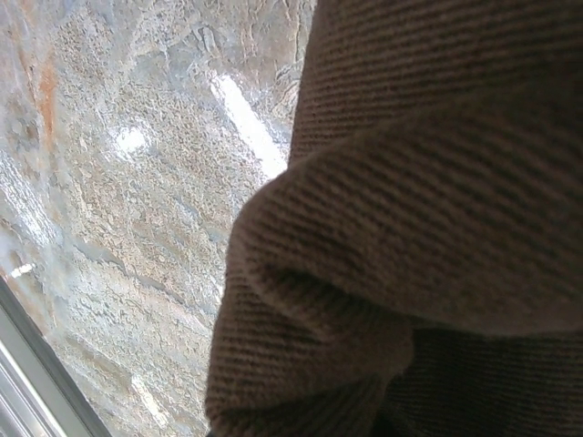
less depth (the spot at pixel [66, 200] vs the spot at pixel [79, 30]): the spot at pixel [79, 30]
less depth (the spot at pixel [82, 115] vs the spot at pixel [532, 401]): the spot at pixel [532, 401]
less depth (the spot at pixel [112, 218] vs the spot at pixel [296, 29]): the spot at pixel [296, 29]
